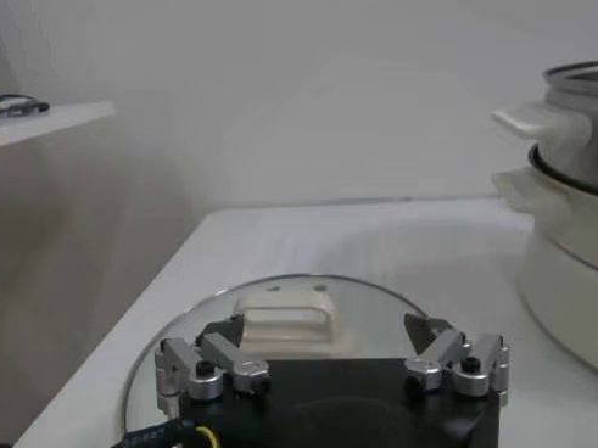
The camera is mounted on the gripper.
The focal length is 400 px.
The depth of the spot at [134, 180] is seventy-four centimetres.
The extra depth of the spot at [398, 163] over the spot at [398, 266] is seventeen centimetres.
In camera coordinates, the spot at [548, 113] has a depth of twenty-nine centimetres.
In this image, the depth of the spot at [95, 55] is roughly sixty-six centimetres.
Checking the spot at [35, 20] against the spot at [124, 273], the one with less depth is the spot at [35, 20].
Taking depth into account, the spot at [548, 113] and the spot at [95, 55] are sixty-six centimetres apart.
